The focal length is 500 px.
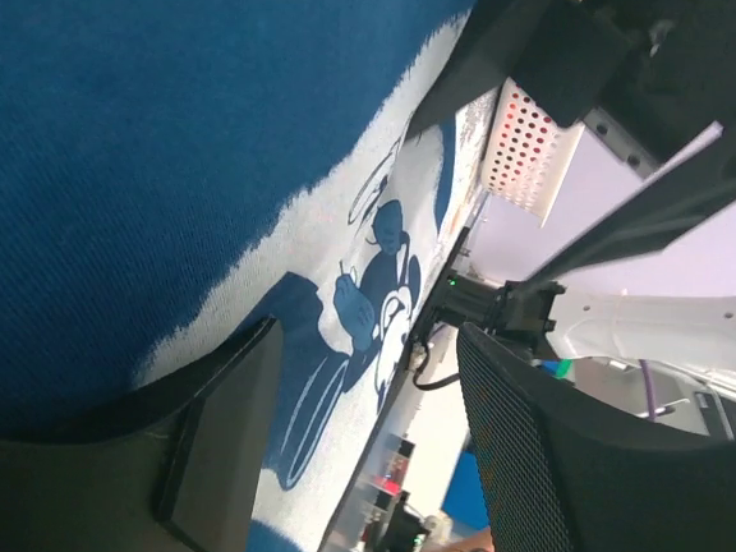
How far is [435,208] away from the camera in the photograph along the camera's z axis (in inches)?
10.85

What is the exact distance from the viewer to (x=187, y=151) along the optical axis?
0.09 metres

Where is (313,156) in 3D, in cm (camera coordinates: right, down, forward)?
(-1.4, -3.1, 12.8)

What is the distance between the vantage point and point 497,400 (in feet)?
0.33

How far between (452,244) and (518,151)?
131 millimetres

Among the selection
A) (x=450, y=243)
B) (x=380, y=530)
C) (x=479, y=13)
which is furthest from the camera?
(x=380, y=530)

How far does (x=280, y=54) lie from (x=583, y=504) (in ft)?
0.31

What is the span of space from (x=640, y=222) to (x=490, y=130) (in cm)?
38.0

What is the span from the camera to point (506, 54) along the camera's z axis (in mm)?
214

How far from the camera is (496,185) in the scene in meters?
0.57

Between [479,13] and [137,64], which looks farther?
[479,13]

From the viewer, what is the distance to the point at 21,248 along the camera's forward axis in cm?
6.6

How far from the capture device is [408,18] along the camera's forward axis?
146 mm

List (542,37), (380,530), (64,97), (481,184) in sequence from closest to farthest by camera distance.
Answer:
(64,97)
(542,37)
(481,184)
(380,530)

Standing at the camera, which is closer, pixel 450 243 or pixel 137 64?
pixel 137 64

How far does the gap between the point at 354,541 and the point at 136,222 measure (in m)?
0.81

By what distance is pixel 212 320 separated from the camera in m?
0.11

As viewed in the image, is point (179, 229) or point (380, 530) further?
point (380, 530)

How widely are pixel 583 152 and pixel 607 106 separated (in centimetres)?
54.9

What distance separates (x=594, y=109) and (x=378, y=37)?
134mm

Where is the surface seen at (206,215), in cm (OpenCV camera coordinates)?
(-3.2, -1.2, 9.8)

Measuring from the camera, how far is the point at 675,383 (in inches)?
35.51

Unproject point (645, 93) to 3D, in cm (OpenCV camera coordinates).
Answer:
(11.4, -7.5, 20.2)
